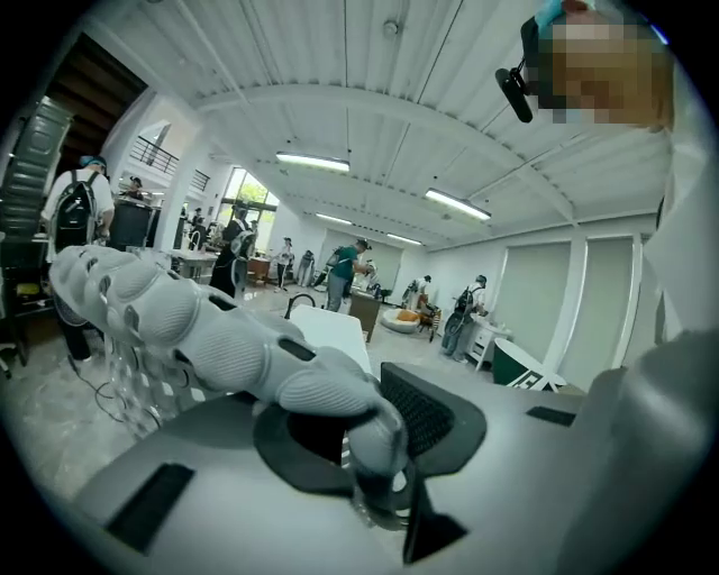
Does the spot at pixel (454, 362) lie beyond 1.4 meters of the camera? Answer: yes
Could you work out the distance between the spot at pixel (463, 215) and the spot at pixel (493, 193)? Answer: 0.95 meters
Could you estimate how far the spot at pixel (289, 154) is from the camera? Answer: 2.08 meters
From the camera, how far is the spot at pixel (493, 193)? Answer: 2.15 meters
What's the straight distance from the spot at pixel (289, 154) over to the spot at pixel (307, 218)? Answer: 2.59 meters
